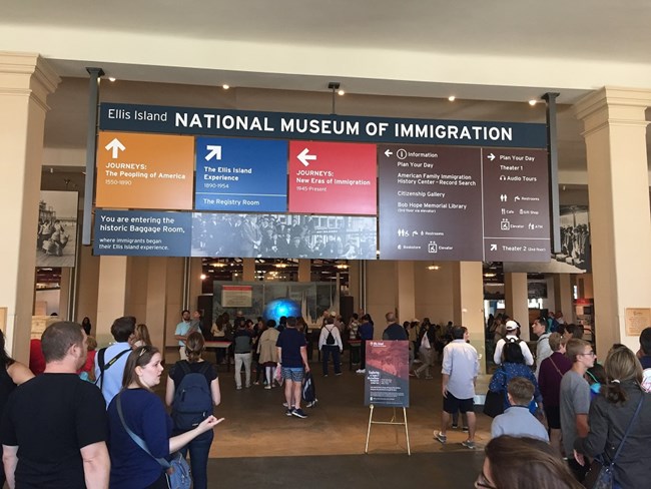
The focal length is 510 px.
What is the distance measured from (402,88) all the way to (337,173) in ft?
3.41

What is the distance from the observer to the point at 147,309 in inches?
586

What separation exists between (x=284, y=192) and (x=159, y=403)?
2.26 m

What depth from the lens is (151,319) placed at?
1485cm

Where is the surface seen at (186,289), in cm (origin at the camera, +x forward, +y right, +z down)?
(1783, -486, 156)

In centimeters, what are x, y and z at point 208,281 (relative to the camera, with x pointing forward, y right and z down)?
(2556, -586, 184)

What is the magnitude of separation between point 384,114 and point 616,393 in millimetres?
4757

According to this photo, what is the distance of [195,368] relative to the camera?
3.61 meters

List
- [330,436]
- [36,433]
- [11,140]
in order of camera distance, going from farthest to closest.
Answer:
1. [330,436]
2. [11,140]
3. [36,433]

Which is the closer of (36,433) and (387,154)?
(36,433)

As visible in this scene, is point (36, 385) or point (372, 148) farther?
point (372, 148)

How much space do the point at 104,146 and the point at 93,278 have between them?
1326cm

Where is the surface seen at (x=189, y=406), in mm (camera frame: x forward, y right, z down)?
(3404, -907, 1081)

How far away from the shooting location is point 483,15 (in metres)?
3.85

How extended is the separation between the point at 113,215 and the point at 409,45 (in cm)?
283

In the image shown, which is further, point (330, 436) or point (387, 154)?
point (330, 436)

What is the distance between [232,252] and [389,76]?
6.63 feet

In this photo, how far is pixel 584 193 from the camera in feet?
39.5

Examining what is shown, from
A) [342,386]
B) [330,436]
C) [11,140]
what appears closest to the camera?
[11,140]

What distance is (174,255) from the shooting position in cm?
406

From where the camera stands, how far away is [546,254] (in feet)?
14.6

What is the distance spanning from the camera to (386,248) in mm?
4305

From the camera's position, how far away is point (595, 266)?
4.81 m
